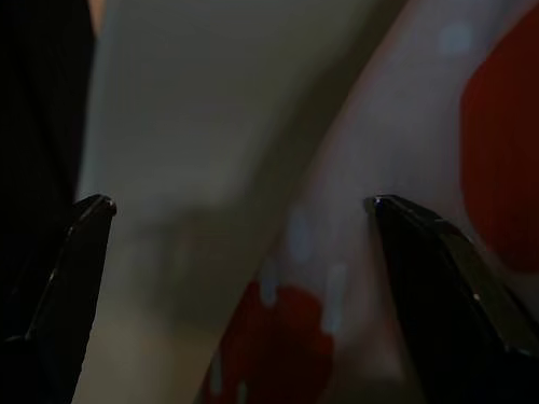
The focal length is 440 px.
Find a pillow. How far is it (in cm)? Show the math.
Position in the image: (470, 123)
Edge pixels: (507, 32), (507, 266)
Span in the image = 266 - 32 = 234 px
Real span: about 5.9 cm
Depth = focal length * real span / span in the image = 440 * 5.9 / 234 = 11.1 cm
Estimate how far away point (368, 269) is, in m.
0.109
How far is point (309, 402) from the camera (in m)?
0.109
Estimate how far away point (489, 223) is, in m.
0.109
